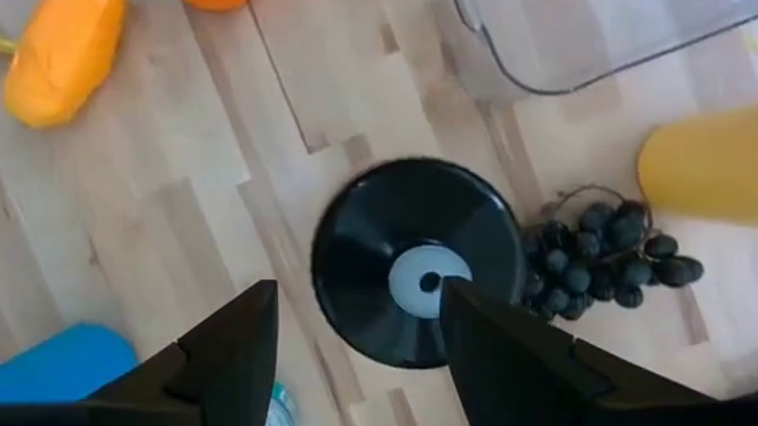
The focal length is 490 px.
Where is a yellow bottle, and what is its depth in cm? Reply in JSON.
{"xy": [730, 159], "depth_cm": 25.6}
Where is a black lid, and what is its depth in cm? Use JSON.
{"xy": [416, 262], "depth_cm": 12.8}
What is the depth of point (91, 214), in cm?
36.3
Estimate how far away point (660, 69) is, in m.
0.34
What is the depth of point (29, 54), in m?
0.31
